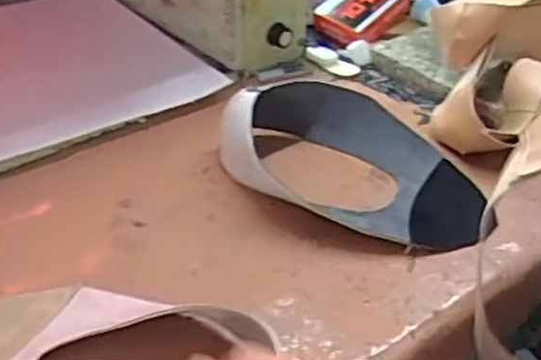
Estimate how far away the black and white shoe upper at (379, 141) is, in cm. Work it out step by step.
Edges: (225, 107), (483, 212)
True span: about 23.0 cm
Apparent span = sqrt((483 - 225)^2 + (212 - 107)^2) = 279 px
Focal length: about 730 px
Depth = focal length * true span / apparent span = 730 * 23.0 / 279 = 60.2 cm
